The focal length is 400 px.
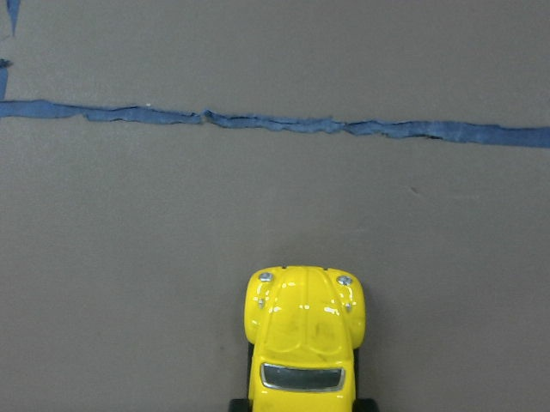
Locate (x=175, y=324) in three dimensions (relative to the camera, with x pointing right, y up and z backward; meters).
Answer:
(-0.045, -0.052, -0.179)

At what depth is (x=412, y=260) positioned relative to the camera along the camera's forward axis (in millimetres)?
175

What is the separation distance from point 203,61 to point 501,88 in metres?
0.139

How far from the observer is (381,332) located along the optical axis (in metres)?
0.172

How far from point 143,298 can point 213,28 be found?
0.436 ft

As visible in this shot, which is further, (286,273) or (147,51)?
(147,51)

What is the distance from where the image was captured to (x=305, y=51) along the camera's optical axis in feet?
0.625

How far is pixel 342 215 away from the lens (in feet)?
0.590

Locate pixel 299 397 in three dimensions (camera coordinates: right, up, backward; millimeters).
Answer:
(8, -62, -131)

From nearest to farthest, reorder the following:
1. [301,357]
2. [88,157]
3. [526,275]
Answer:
[301,357], [526,275], [88,157]

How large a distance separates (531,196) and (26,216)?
0.232m

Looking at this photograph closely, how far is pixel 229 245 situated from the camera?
182mm

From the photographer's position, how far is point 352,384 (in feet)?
0.441

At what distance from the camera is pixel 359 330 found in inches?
5.81

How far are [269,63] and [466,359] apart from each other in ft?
0.520

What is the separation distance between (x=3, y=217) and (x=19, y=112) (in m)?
0.053

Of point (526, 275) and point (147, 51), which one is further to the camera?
point (147, 51)

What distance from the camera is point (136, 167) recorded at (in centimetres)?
19.0

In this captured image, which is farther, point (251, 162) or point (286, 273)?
point (251, 162)

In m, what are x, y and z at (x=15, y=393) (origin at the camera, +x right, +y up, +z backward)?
(-0.118, -0.085, -0.181)

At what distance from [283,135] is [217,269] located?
69mm

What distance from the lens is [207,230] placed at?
18.3cm

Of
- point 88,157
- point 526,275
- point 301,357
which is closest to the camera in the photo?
point 301,357
